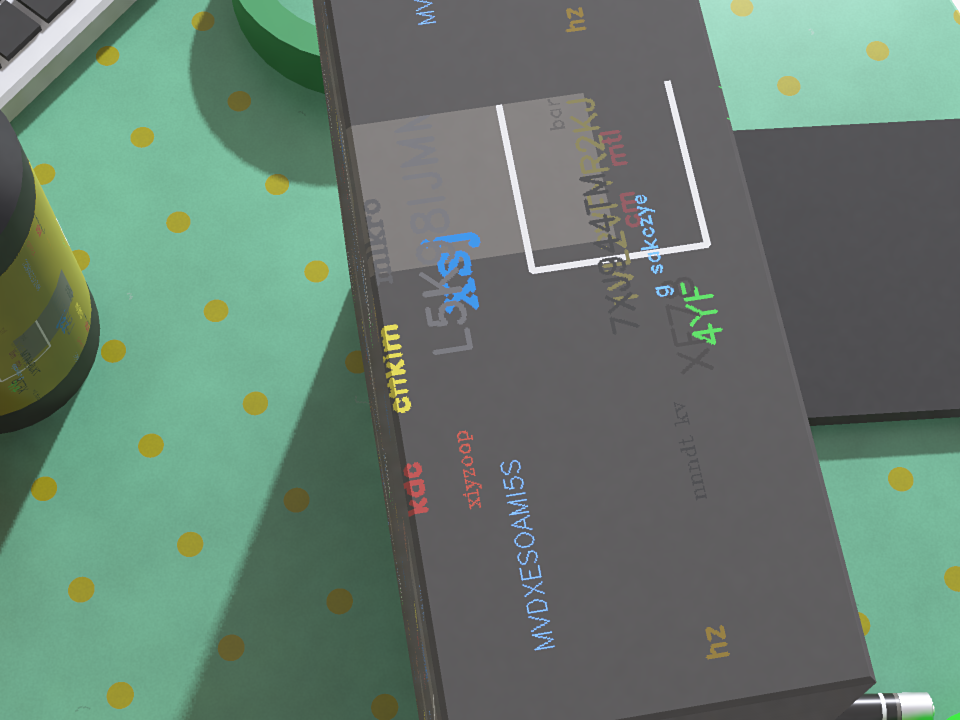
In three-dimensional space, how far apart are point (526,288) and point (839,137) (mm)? approx. 362 millimetres
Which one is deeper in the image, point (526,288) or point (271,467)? point (271,467)
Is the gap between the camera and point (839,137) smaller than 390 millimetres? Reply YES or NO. NO
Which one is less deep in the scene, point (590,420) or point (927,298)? point (590,420)
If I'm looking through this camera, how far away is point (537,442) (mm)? approx. 223 millimetres
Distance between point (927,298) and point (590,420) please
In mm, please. approx. 349 millimetres
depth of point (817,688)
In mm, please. approx. 211 millimetres
